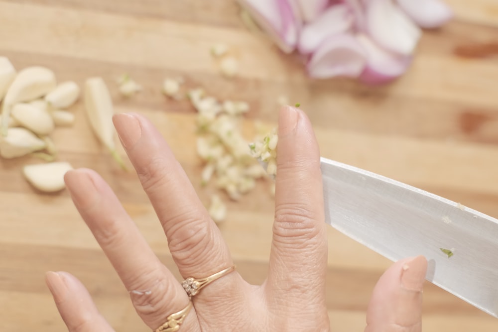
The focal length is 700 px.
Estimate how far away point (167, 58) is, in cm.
30.0
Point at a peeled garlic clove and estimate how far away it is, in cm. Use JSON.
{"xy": [101, 114], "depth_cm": 28.3}
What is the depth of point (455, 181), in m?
0.324
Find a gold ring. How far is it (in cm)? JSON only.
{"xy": [202, 282], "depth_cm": 23.1}
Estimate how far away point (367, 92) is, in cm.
32.1
